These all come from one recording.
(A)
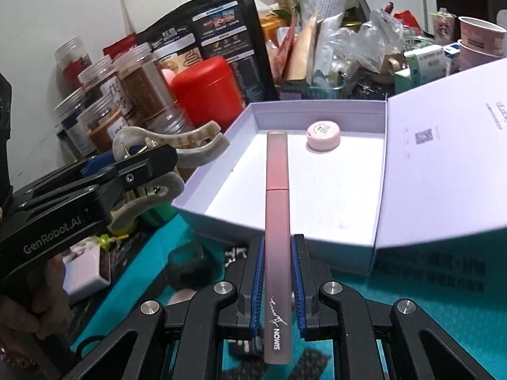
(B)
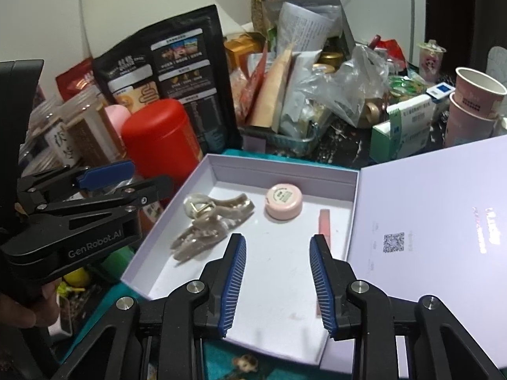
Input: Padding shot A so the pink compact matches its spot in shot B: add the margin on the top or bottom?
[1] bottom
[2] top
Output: [2] top
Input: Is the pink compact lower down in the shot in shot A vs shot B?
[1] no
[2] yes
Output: [1] no
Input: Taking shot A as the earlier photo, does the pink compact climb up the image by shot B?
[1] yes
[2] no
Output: [2] no
